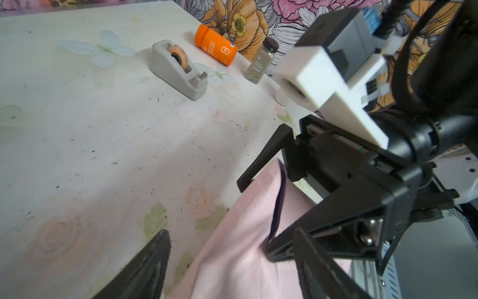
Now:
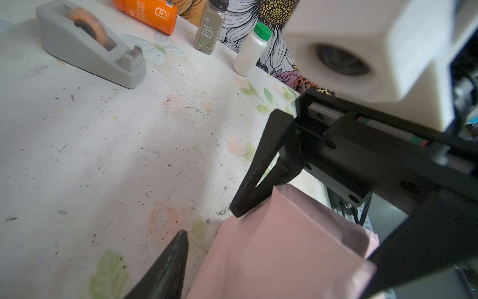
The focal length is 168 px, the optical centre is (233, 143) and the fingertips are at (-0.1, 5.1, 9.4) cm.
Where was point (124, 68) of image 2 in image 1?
[193, 85]
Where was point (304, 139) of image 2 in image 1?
[302, 150]
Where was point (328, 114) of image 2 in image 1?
[318, 131]
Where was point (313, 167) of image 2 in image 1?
[308, 174]
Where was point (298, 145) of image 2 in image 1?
[297, 155]
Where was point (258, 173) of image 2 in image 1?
[260, 162]
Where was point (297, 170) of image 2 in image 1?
[295, 175]
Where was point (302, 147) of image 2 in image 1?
[301, 157]
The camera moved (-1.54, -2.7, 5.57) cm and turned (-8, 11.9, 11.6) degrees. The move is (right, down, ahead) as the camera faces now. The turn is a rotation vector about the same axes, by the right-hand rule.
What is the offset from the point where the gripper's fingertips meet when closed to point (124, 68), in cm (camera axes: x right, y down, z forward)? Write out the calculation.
Same point in image 1: (193, 85)
Lens distortion: small, but non-square pixels can throw off triangulation
Depth by eye ≈ 23.9 cm
Right of the camera ≈ -15.4 cm
Down from the camera ≈ -10.0 cm
From the fingertips = (right, down, depth) − fingertips = (-15.4, -10.0, 23.9) − (-0.1, 5.1, 9.4) = (-15.3, -15.1, 14.5) cm
Would the fingertips close on that exact spot? no
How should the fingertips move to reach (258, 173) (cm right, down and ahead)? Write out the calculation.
Same point in image 1: (260, 162)
Lens distortion: small
Without the rotation = (260, 162) rotated by (8, -11.9, -11.6) degrees = (226, 136)
Parallax in y = 136 − 173 = -37 px
Pixels from centre = 136 − 143 = -7 px
Depth = (focal length × move down − pixels from centre × move ahead) ÷ parallax = (168 × (-2.7) − (-7) × 5.57) ÷ (-37) = (-453.6 − (-38.99)) ÷ (-37) = -414.61 ÷ (-37) = 11.2 cm
Right of the camera ≈ 1.7 cm
Down from the camera ≈ 1.8 cm
From the fingertips = (right, down, depth) − fingertips = (1.7, 1.8, 11.2) − (-0.1, 5.1, 9.4) = (1.8, -3.3, 1.8) cm
Would the fingertips close on that exact spot? no
